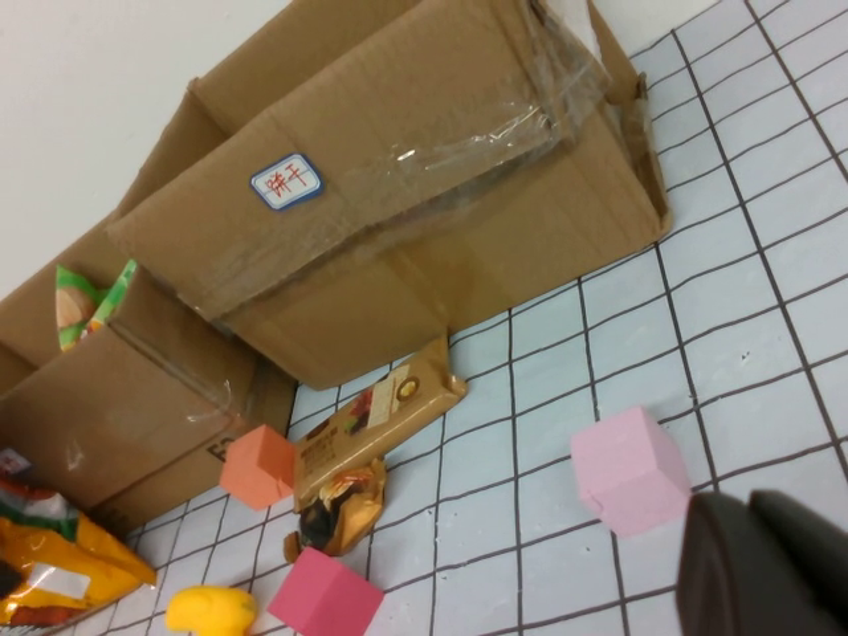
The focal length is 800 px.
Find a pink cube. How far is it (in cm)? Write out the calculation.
Position in the image: (635, 469)
Edges: (607, 418), (651, 527)
Size in the image = √((651 - 607)² + (527 - 418)²) = 118 px
True size ≈ 5.0 cm
Distance from the camera = focal length · true size / size in the image = 800 · 5.0 / 118 = 33.9 cm
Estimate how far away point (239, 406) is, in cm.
54.3
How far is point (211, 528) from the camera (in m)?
0.560
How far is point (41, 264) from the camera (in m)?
0.749
